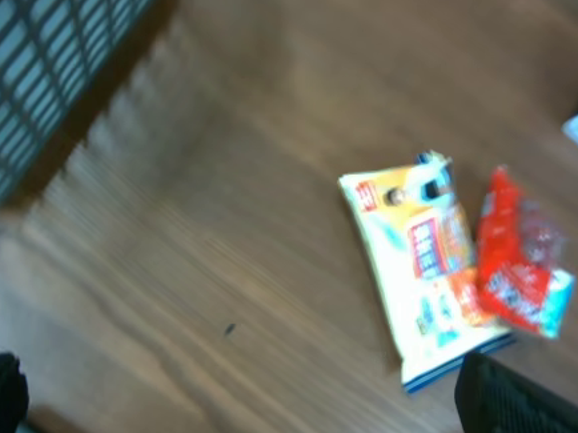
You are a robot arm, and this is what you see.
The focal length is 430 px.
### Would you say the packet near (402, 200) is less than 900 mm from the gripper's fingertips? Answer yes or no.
Yes.

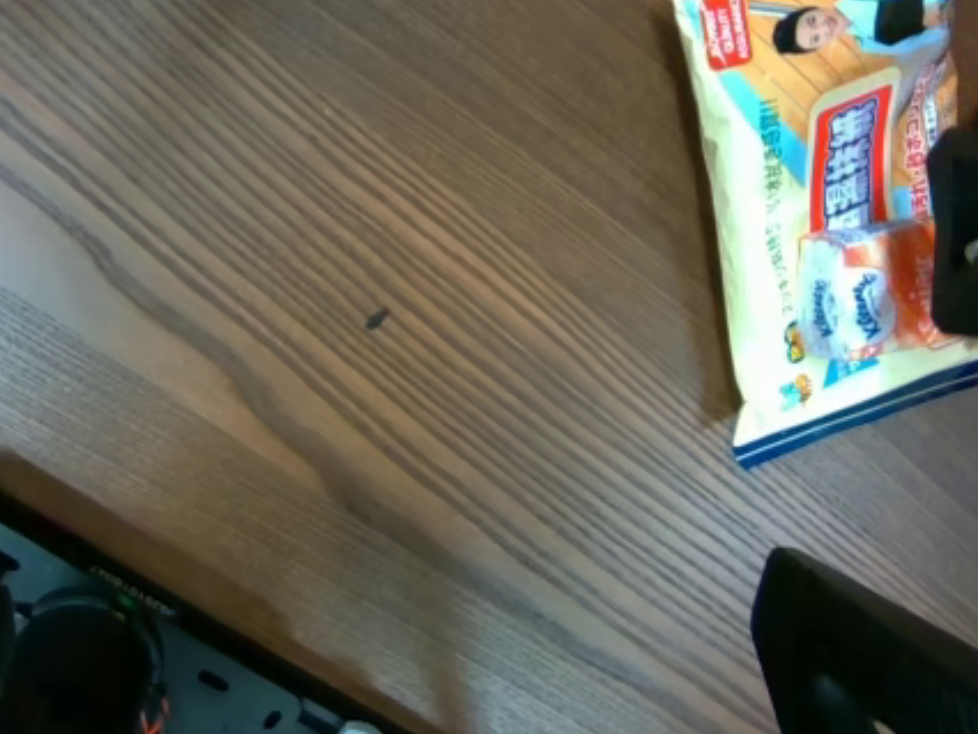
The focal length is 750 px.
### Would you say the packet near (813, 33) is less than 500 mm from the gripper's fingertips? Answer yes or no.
Yes.

